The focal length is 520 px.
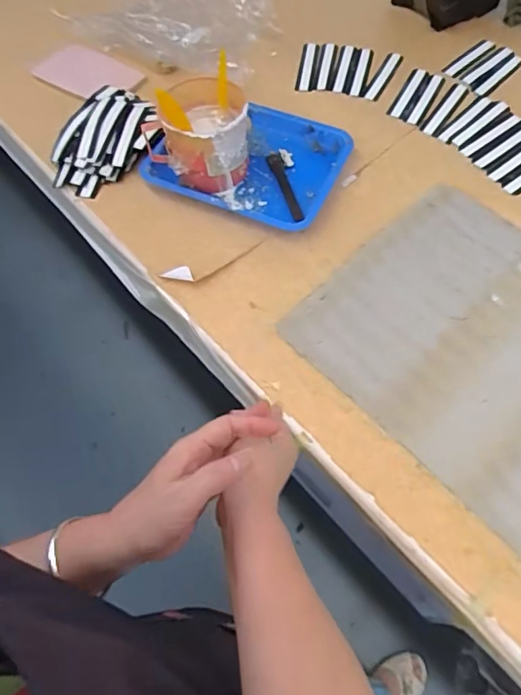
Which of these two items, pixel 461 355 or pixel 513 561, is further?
pixel 461 355

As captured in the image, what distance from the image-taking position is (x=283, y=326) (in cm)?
67.1

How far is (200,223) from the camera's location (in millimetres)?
733

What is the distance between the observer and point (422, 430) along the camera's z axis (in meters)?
0.608

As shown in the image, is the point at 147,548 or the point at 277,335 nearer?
the point at 147,548

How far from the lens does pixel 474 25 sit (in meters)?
0.899

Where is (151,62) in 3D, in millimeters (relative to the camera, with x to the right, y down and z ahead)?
(-196, -510, 886)

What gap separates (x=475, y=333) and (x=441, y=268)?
0.344ft

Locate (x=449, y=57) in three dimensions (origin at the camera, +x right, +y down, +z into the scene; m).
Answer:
(0.352, -0.543, 0.880)

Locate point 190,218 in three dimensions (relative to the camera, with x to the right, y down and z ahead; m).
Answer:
(-0.100, -0.188, 0.740)

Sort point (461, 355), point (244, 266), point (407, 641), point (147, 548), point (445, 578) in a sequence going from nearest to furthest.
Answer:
point (147, 548) → point (445, 578) → point (461, 355) → point (244, 266) → point (407, 641)

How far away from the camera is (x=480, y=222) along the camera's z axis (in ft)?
2.397

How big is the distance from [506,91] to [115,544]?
35.34 inches

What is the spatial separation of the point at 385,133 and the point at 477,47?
28.6cm

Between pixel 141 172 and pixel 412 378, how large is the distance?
1.625 ft

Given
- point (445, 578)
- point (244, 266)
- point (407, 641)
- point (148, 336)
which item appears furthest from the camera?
point (148, 336)

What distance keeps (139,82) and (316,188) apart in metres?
0.381

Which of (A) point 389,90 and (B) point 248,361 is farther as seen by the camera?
(A) point 389,90

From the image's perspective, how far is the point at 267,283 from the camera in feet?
2.292

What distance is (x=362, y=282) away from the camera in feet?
2.269

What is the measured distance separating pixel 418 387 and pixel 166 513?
1.198 ft

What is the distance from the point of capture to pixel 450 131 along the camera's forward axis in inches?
31.55

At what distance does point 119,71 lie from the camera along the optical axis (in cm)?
86.4
